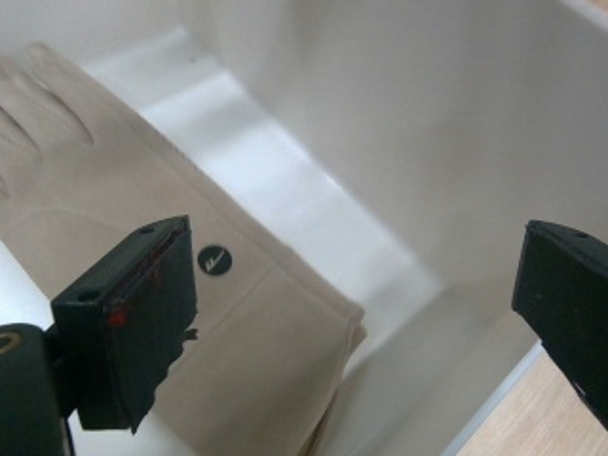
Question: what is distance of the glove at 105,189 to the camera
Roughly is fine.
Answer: That's 19 centimetres.

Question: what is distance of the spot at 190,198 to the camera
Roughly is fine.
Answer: That's 20 centimetres.

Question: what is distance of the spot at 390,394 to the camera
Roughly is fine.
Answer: That's 18 centimetres.

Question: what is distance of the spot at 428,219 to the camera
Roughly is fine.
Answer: That's 20 centimetres.

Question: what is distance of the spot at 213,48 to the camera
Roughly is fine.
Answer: That's 27 centimetres.

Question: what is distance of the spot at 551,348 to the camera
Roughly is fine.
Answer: That's 8 centimetres.

